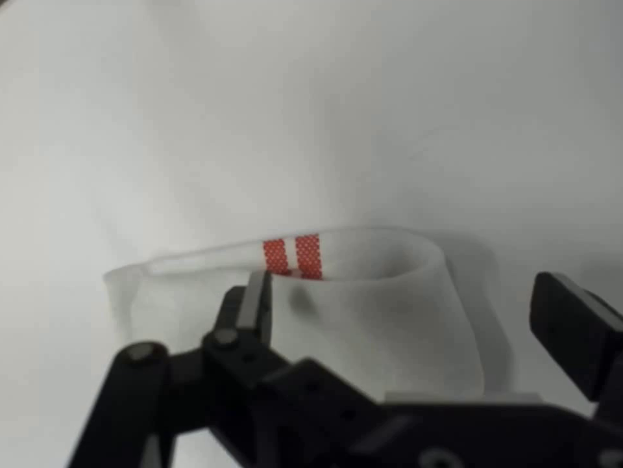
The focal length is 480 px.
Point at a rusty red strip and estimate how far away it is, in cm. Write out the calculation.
Location: (307, 242)
Opposite edges: (306, 235), (310, 278)
Apparent size = sqrt((310 - 306)^2 + (278 - 235)^2) = 43 px
Real size: about 1.8 cm
Depth = focal length * real size / apparent size = 480 * 1.8 / 43 = 20.1 cm
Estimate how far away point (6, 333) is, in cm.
24.7
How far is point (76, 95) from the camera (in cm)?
21.1
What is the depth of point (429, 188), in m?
0.20
